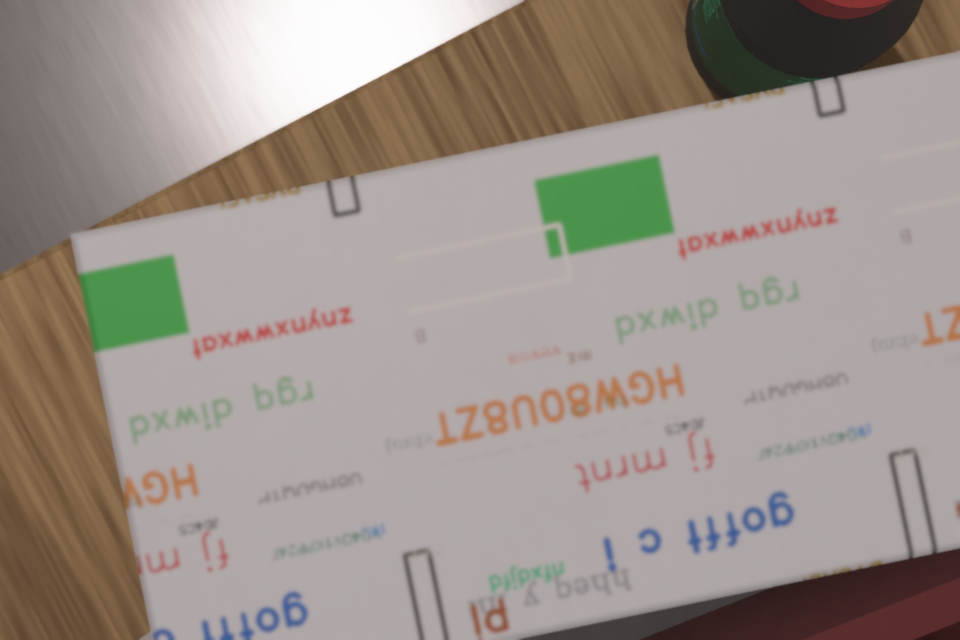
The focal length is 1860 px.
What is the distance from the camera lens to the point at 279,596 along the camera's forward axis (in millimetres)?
218

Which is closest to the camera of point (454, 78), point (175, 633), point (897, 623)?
point (175, 633)

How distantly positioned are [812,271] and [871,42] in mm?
204

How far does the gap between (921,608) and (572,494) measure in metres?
0.223

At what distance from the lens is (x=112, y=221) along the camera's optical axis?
1.624ft

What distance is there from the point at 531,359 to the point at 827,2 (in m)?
0.190

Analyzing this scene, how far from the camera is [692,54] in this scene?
0.490 metres

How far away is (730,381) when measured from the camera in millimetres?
219

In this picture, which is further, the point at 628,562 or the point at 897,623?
the point at 897,623

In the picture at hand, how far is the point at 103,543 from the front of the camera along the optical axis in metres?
0.494

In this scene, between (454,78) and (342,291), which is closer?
(342,291)

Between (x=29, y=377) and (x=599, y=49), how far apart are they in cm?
17.5

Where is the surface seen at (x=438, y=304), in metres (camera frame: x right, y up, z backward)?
(-0.005, 0.002, -0.219)

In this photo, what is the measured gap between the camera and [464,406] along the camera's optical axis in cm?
21.9

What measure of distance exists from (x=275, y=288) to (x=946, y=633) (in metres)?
0.320

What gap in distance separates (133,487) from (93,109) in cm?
105.7

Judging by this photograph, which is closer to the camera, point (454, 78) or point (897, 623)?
point (897, 623)

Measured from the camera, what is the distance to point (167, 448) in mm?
218

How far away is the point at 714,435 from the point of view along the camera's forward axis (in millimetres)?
218

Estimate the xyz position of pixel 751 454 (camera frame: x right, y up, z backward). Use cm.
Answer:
(3.2, -1.6, -21.8)

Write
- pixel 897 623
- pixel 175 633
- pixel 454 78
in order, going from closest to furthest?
pixel 175 633
pixel 897 623
pixel 454 78

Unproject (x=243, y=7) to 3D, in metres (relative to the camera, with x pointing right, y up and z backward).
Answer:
(-0.158, 0.208, -1.241)

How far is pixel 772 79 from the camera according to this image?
44.0cm
